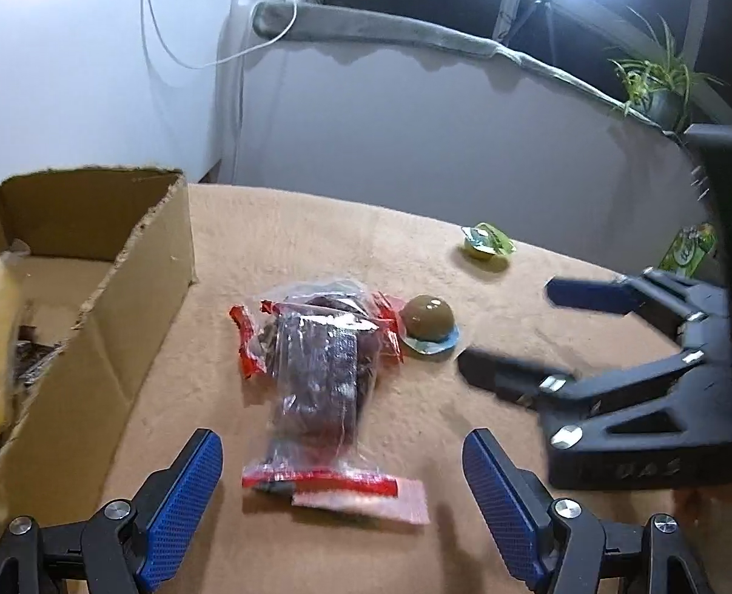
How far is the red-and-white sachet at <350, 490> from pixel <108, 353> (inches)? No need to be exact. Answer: Approx. 4 inches
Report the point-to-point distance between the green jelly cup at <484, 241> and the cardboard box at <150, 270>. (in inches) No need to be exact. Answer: Approx. 9 inches
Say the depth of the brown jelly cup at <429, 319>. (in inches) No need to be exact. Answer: Approx. 8 inches
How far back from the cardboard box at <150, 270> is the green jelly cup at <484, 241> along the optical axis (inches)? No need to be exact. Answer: Approx. 5 inches
